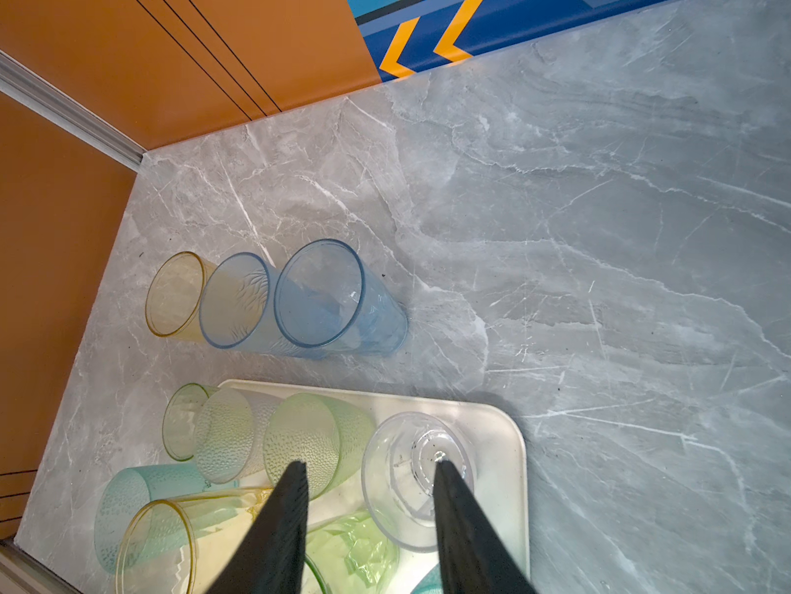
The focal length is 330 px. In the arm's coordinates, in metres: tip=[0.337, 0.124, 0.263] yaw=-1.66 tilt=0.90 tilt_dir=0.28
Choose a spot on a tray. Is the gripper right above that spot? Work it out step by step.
Tray: at (487, 425)
Spot straight below the gripper: (484, 436)
Error right in the picture: about 0.003 m
Error up in the picture: about 0.009 m
Picture right, in the arm's axes = (cos(yaw), sin(yaw)) = (cos(-1.66), sin(-1.66)) = (-0.089, -0.996)
Picture up, in the arm's axes = (-sin(yaw), cos(yaw)) = (0.996, -0.089)
Move = error right * picture right + error up * picture up = 0.003 * (-0.089, -0.996) + 0.009 * (0.996, -0.089) = (0.009, -0.004) m
New position = tip + move = (0.337, 0.124) + (0.009, -0.004) = (0.346, 0.120) m
Distance to move = sqrt(0.009^2 + (-0.004)^2) = 0.010 m
Lined up (within 0.02 m)? 0.010 < 0.02, so yes
